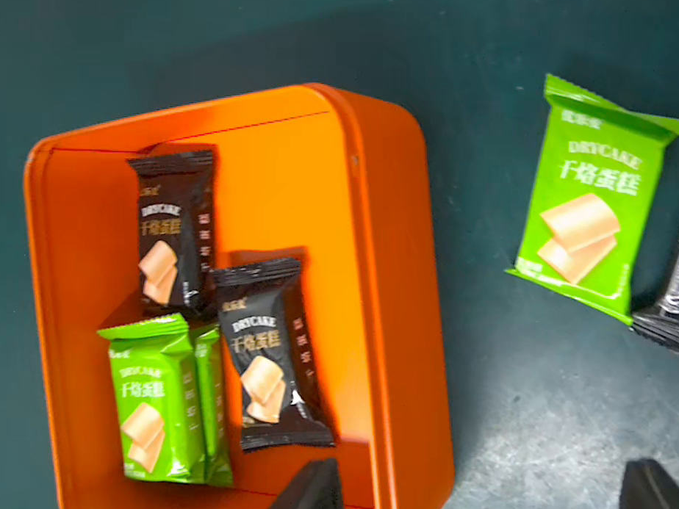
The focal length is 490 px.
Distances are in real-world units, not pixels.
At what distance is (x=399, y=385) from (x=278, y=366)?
8.3 centimetres

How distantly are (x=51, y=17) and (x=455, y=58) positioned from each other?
0.291m

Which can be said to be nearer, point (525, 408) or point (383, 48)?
point (525, 408)

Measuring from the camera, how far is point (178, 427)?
11.08 inches

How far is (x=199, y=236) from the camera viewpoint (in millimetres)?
288

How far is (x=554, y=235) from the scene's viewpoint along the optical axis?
0.178 metres

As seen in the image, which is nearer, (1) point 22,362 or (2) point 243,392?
(2) point 243,392

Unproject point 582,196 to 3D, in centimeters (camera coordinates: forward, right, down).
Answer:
(17.2, 9.2, -2.0)

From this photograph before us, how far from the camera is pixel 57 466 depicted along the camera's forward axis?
0.950 ft

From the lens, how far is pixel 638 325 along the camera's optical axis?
0.570 feet

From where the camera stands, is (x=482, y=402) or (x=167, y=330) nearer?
(x=482, y=402)

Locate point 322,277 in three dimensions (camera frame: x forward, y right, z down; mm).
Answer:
(261, -5, 10)

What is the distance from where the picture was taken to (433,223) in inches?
8.83

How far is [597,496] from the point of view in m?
0.194

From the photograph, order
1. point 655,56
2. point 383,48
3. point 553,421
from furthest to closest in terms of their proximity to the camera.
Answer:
point 383,48
point 553,421
point 655,56

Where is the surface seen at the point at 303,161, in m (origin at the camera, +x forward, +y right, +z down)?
(0.262, -0.016, -0.045)

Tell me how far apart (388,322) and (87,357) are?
0.609 feet

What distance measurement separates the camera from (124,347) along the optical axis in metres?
0.295

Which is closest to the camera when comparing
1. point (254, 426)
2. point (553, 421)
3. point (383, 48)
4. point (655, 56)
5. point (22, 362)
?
point (655, 56)

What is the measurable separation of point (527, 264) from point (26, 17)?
37.7 centimetres

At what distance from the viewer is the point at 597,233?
0.556ft

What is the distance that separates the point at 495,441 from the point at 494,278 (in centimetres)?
6.9

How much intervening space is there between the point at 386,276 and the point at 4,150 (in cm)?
33.8
